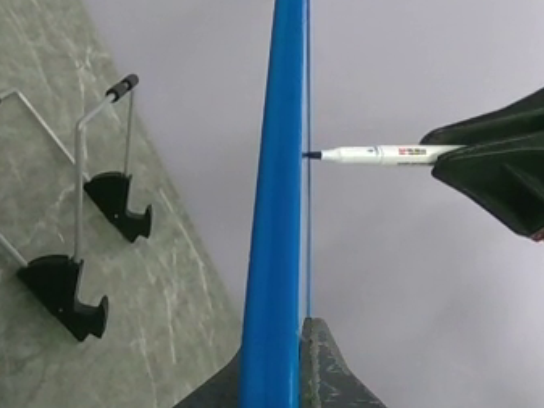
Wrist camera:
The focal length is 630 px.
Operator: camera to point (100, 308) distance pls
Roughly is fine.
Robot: 48 cm or so.
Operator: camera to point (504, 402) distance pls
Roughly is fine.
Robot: 75 cm or so.
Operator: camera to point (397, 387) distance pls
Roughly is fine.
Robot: 77 cm or so.
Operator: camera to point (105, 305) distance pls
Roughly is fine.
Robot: 48 cm or so.
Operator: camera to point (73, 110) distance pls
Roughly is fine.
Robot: 65 cm or so.
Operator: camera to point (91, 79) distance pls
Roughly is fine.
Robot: 72 cm or so.
